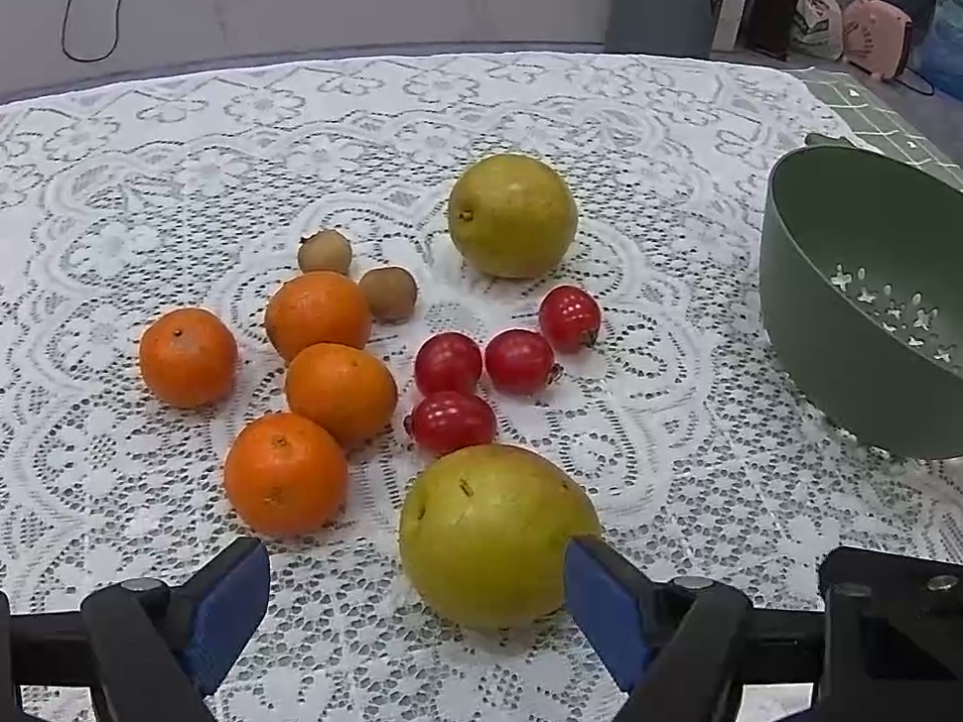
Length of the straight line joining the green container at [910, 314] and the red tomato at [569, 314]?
24.1 cm
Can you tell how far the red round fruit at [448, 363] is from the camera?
31.1 cm
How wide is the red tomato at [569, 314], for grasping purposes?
2.9 cm
